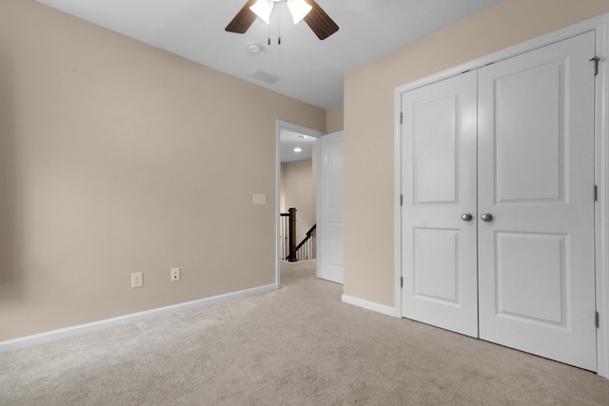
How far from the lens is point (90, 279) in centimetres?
236

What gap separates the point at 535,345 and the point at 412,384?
1.00 meters

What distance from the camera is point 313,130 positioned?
4215 millimetres

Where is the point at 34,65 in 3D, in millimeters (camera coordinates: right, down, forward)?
(-2006, -1026, 2160)

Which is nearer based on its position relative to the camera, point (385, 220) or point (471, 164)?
point (471, 164)

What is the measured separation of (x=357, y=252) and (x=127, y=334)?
2166 mm

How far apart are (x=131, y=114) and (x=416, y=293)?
300cm

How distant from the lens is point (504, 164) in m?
2.10

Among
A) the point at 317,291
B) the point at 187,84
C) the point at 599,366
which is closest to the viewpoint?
the point at 599,366

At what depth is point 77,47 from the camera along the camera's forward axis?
234 cm

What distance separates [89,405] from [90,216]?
1.45 metres

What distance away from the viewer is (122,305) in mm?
2518

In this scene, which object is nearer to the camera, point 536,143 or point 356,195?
point 536,143

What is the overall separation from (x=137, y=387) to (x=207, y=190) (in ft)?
6.23

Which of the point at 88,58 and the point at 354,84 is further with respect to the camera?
the point at 354,84

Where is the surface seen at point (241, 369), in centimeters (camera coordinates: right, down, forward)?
(-39, 102, 179)

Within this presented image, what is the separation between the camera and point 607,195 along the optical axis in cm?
170

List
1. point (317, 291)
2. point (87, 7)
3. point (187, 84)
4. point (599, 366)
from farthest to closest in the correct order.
point (317, 291)
point (187, 84)
point (87, 7)
point (599, 366)

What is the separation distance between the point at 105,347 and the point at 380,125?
2.95 metres

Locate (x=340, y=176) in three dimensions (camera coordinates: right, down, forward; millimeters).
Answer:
(499, -372, 4059)

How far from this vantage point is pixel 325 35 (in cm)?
194

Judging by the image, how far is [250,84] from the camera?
11.5ft

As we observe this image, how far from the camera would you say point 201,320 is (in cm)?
259
